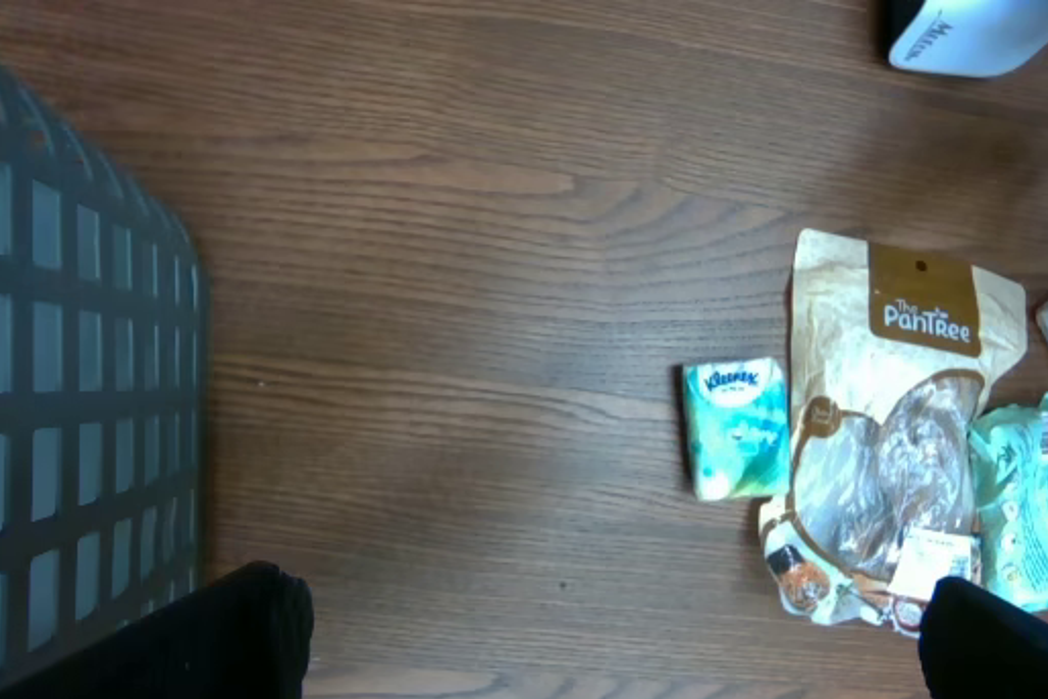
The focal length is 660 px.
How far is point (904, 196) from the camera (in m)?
0.41
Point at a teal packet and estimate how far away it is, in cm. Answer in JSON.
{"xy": [1042, 571], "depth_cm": 38.6}
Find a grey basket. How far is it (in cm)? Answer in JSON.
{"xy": [78, 272], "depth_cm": 20.1}
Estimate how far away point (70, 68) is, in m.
0.34
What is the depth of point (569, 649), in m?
0.38
